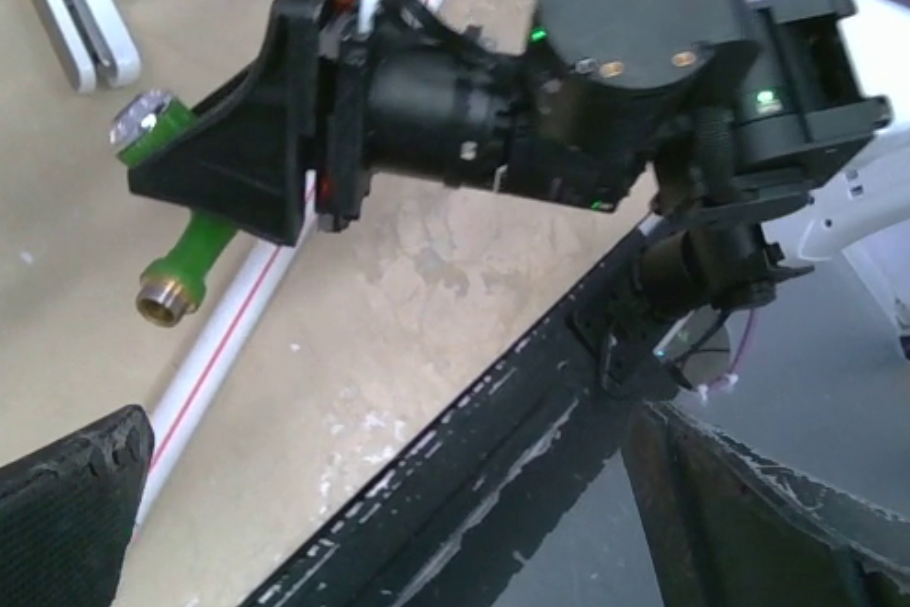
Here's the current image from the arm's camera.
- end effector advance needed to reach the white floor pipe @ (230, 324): 21 cm.
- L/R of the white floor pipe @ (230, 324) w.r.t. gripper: Left.
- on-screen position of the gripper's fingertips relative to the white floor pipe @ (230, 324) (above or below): Below.
